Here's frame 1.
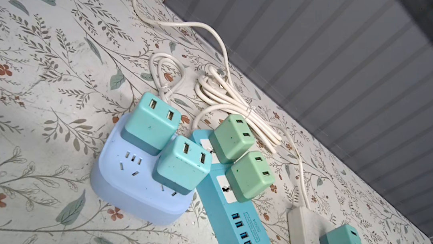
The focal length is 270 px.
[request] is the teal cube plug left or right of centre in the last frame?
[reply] left
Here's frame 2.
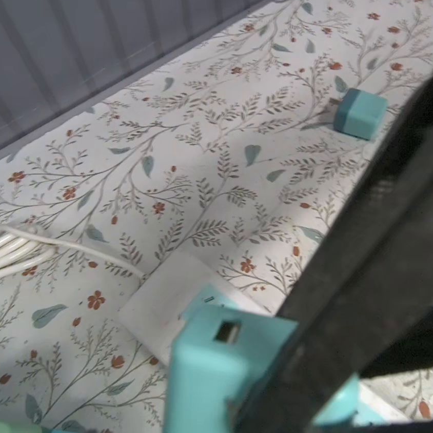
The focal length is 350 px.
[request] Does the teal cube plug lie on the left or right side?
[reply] right
